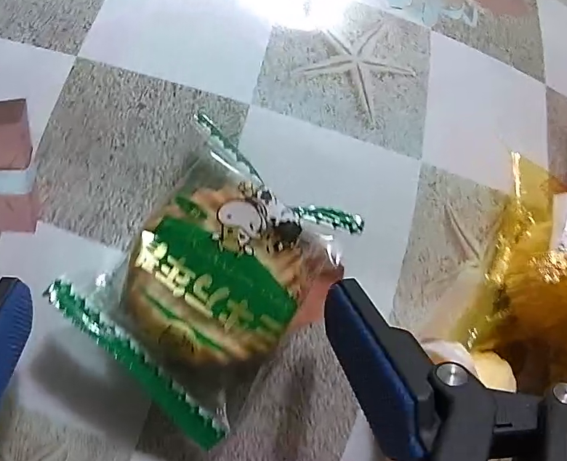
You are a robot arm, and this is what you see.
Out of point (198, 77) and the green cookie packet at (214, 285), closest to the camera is the green cookie packet at (214, 285).
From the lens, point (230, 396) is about 13.6 centimetres away.
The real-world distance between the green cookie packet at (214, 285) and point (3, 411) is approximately 8.6 centimetres.
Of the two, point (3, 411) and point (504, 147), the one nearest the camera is point (3, 411).
